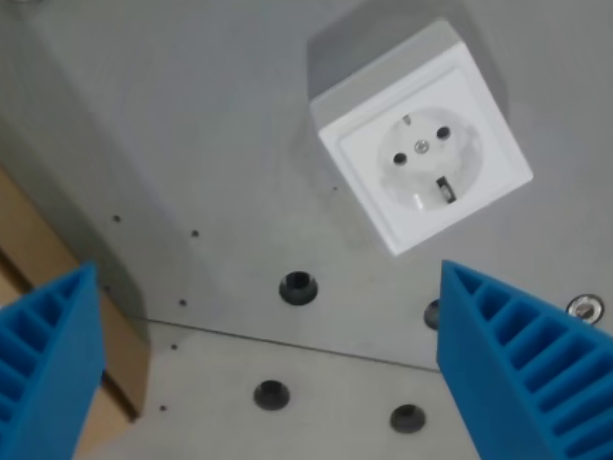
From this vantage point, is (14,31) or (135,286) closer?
(14,31)

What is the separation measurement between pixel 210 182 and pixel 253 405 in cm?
12.0

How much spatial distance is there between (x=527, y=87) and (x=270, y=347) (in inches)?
6.53

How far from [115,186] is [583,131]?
0.20 metres

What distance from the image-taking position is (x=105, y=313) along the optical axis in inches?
15.22

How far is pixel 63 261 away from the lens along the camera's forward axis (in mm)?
376

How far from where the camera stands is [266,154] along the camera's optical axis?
0.38 metres

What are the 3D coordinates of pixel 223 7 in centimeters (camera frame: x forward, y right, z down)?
(35.2, -3.4, -8.9)

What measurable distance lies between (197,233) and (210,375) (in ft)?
0.25

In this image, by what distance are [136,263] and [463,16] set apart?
0.584ft

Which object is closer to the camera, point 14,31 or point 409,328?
point 14,31

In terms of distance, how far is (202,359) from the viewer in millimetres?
416

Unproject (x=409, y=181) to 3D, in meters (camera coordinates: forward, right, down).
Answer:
(0.345, 0.041, -0.019)

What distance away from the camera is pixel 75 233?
38.8cm

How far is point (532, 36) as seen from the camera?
1.184 ft

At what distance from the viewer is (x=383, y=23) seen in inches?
14.06

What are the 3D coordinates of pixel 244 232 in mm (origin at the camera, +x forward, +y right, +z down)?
(390, -28, 1)

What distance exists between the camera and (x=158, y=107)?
367mm

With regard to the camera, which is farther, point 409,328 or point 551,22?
point 409,328

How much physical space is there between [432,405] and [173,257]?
150 millimetres

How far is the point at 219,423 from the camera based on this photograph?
430mm
